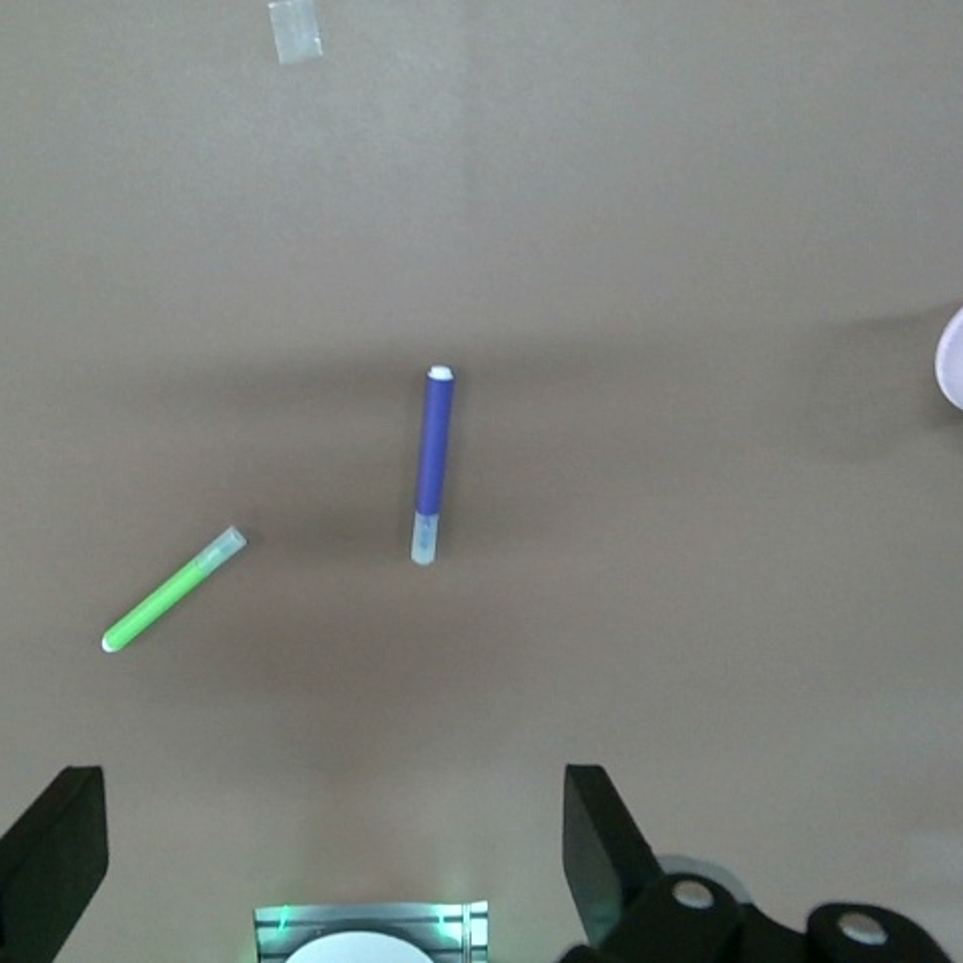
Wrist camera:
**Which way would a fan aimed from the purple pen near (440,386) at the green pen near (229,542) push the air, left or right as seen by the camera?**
left

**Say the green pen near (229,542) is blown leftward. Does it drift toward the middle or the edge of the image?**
the edge

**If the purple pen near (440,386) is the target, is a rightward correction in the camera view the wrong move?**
no

